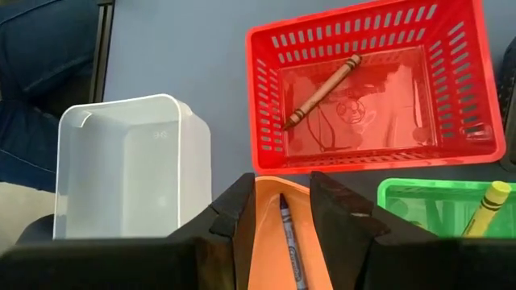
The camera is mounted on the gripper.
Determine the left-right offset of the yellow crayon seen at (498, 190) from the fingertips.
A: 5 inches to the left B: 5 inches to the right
B: 5 inches to the right
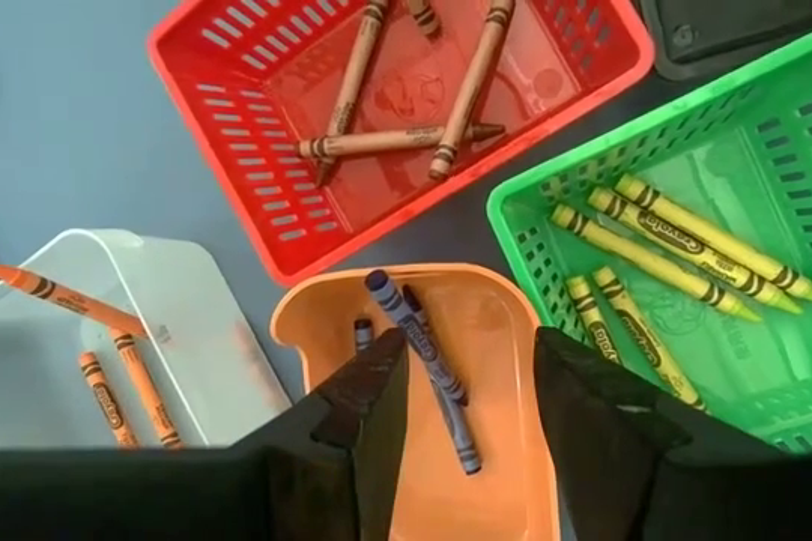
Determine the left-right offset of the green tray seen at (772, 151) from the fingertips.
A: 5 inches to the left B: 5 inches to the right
B: 5 inches to the right
